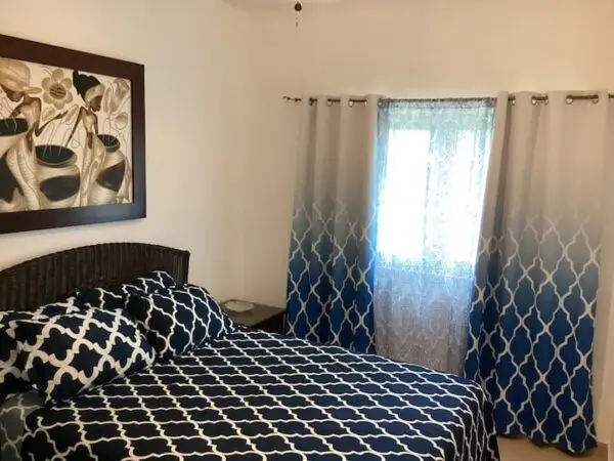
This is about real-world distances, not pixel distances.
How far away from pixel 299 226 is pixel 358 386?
1.45 metres

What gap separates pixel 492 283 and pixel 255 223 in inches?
64.7

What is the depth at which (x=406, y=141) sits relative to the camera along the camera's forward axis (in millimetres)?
3371

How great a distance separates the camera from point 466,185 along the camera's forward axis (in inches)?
127

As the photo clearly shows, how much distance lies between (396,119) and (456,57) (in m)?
0.48

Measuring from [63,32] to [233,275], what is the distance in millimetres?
1931

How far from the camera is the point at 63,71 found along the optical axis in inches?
104

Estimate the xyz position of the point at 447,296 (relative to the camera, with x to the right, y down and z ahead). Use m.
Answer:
(0.83, 0.39, 3.36)

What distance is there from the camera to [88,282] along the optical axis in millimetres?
2805

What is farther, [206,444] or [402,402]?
[402,402]

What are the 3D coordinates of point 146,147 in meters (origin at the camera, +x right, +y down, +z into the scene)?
(-0.89, -0.46, 3.16)

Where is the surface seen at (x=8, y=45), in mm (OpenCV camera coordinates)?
(-1251, -774, 2385)

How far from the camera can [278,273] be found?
3965 mm

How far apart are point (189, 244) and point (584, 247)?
7.44 ft

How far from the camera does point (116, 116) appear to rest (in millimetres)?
2922

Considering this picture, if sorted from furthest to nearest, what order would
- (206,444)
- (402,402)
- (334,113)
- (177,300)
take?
(334,113) > (177,300) > (402,402) > (206,444)

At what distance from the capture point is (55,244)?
8.89 feet

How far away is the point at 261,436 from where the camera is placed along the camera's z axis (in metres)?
2.02

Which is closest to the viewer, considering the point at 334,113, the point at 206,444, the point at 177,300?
the point at 206,444

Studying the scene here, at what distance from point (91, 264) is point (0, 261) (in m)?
0.43

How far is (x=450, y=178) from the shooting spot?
3250mm

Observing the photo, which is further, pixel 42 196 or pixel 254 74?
pixel 254 74

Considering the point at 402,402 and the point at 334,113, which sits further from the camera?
the point at 334,113
